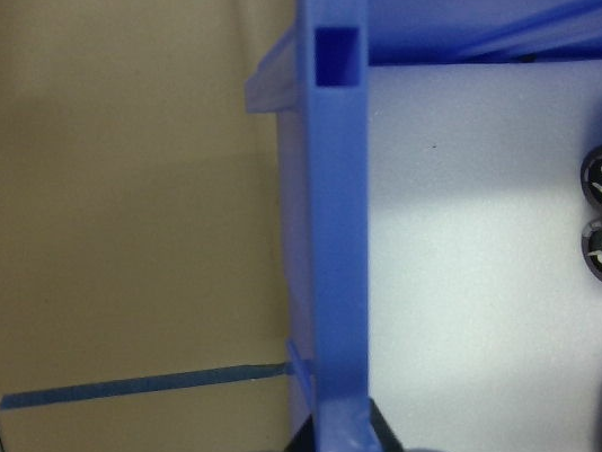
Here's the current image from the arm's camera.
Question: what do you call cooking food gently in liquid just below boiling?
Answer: simmering

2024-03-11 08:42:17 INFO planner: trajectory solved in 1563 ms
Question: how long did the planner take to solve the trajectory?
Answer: 1563 ms

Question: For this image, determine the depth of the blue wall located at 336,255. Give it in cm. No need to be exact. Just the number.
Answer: 11

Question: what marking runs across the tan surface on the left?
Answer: a dark bluish stripe

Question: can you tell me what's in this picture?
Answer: it's a close view of the edge of a blue bin with a pale bottom and a couple of round black things inside, next to a tan surface with a dark strip across it.

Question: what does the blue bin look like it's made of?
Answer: plastic

